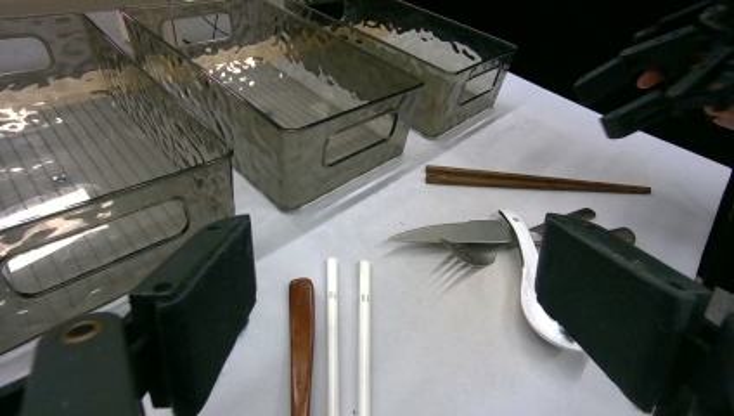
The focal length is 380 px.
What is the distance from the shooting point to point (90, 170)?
292 mm

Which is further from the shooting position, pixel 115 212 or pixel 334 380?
pixel 334 380

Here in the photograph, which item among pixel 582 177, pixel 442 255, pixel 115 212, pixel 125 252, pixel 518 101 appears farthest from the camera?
pixel 518 101

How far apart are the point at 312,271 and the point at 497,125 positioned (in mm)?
314

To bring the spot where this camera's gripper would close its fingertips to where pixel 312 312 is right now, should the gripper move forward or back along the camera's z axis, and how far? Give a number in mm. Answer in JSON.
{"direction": "forward", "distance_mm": 119}

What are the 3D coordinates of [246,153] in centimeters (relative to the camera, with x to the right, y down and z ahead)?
(-9.5, -4.3, 29.7)

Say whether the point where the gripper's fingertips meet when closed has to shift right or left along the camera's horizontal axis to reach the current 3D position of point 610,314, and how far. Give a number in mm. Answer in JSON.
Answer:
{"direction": "right", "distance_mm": 36}

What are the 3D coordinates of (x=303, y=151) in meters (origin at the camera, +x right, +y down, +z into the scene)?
(-0.044, -0.040, 0.264)

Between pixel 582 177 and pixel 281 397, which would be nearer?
pixel 281 397

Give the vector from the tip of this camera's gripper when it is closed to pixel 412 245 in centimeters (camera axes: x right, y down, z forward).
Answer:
(2.6, 2.1, 18.0)

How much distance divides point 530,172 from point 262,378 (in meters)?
0.326

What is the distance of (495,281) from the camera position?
0.280 metres

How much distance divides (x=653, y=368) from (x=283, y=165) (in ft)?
0.774

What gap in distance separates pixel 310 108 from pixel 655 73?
32.0 centimetres

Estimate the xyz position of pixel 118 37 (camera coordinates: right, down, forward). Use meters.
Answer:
(-0.248, -0.171, 0.373)

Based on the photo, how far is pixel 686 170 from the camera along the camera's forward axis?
448mm

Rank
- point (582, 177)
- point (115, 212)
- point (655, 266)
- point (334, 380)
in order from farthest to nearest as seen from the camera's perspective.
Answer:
1. point (582, 177)
2. point (334, 380)
3. point (115, 212)
4. point (655, 266)

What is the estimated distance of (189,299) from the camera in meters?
0.066

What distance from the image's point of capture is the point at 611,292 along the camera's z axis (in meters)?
0.068

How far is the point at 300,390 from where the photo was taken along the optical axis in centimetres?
19.5

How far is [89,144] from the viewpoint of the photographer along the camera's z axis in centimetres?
31.4

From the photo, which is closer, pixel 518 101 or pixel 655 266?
pixel 655 266

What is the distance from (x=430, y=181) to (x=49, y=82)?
0.366 m

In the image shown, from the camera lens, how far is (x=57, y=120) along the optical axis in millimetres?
332

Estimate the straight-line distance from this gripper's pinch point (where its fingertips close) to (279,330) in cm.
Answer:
14.4

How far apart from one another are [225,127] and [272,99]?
0.125 m

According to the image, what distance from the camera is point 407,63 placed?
0.382 metres
